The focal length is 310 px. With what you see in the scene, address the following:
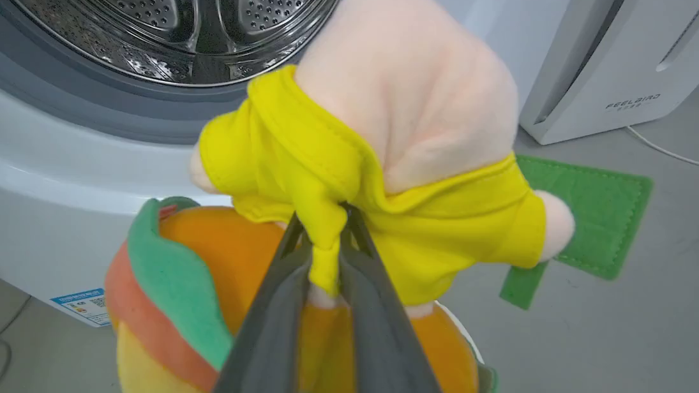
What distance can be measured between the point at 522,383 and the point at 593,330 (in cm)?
14.4

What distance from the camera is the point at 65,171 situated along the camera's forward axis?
0.268 meters

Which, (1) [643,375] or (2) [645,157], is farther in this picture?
(2) [645,157]

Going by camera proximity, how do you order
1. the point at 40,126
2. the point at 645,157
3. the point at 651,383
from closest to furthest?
1. the point at 40,126
2. the point at 651,383
3. the point at 645,157

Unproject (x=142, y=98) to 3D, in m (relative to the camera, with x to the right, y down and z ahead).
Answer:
(-0.188, -0.089, 0.268)

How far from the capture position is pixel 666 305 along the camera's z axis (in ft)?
1.588

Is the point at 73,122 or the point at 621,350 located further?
the point at 621,350

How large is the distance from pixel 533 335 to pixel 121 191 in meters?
0.563

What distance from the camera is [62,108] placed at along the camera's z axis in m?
0.239

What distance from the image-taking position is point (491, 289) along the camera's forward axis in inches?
20.03

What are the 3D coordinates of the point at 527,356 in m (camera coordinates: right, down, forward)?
(0.250, 0.226, 0.445)

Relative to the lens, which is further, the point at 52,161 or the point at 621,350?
the point at 621,350

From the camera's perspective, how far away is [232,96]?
30.1 cm

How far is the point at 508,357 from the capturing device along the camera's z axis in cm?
44.5

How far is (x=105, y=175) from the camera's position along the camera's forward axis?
286 mm

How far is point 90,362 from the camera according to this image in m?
0.445

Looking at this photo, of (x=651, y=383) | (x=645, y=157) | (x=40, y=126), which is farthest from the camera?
(x=645, y=157)

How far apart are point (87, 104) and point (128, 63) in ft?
0.213

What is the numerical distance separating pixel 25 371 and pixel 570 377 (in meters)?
0.806

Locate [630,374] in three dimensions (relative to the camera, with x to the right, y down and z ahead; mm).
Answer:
(386, 245, 426)

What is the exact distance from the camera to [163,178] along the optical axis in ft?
1.009

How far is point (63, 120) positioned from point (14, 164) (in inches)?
2.29

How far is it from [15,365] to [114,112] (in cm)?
50.9
